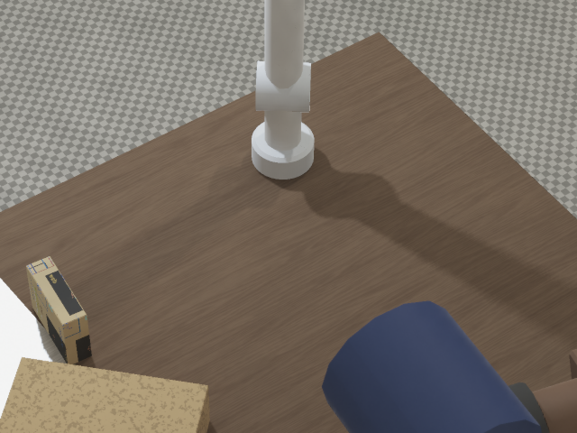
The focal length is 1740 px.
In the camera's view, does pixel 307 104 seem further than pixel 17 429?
Yes

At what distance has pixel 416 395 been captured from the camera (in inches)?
46.72

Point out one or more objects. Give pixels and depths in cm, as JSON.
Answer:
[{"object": "box", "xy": [59, 310], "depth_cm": 173.3}]

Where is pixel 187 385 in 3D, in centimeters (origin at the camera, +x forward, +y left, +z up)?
(168.6, 9.7, -16.4)

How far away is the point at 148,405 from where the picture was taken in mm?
1670

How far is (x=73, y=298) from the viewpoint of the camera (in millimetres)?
1744

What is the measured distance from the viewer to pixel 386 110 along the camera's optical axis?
202.1 cm

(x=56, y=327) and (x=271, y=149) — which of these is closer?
(x=56, y=327)

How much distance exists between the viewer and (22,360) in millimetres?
1704

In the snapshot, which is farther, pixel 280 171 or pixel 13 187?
pixel 13 187

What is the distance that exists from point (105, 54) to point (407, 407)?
6.274 ft

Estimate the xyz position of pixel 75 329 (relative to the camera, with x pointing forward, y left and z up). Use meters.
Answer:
(1.737, 0.213, -0.113)

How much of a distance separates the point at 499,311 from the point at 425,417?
0.66m

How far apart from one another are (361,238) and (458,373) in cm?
70.4

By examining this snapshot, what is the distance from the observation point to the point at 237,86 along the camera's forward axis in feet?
9.72

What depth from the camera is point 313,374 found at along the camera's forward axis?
5.809 feet

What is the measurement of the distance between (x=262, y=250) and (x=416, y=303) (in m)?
0.65

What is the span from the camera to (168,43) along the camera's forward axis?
3031mm
